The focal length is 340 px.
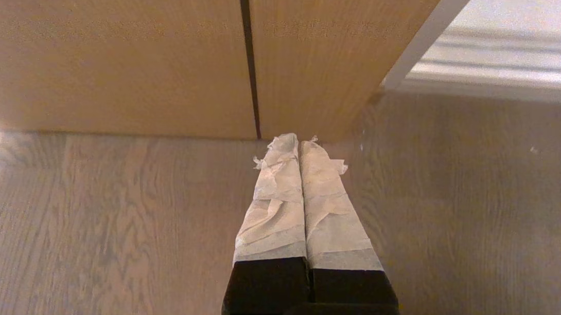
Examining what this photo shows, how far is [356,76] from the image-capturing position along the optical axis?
394 millimetres

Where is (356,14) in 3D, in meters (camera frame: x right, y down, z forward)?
(0.064, -0.121, 0.288)

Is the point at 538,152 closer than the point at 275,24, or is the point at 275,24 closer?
the point at 275,24

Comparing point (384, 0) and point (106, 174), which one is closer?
point (384, 0)

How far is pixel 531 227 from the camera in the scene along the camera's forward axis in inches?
26.01

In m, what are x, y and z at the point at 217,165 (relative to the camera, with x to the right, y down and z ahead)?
(-0.126, 0.015, 0.656)

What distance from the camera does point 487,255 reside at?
0.645 metres

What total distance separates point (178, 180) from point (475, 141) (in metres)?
0.600

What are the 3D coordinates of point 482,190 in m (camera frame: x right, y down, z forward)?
(0.394, 0.066, 0.672)

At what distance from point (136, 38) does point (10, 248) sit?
544 mm

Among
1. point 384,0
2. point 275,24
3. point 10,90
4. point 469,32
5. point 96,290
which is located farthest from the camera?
point 469,32

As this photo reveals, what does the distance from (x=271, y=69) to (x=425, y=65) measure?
0.401 m

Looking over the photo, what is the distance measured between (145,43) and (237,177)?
1.175 feet

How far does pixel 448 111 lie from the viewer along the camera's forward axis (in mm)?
706

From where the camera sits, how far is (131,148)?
0.654m

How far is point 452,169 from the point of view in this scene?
0.679m

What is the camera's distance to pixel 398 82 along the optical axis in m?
0.675

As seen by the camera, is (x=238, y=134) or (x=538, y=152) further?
(x=538, y=152)

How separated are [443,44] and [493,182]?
0.940 ft

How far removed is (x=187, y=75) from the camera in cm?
39.8

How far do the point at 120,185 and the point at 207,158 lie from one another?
0.177 meters

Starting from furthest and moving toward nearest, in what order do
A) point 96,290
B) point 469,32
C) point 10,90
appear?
point 469,32
point 96,290
point 10,90

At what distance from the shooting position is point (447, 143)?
690 millimetres
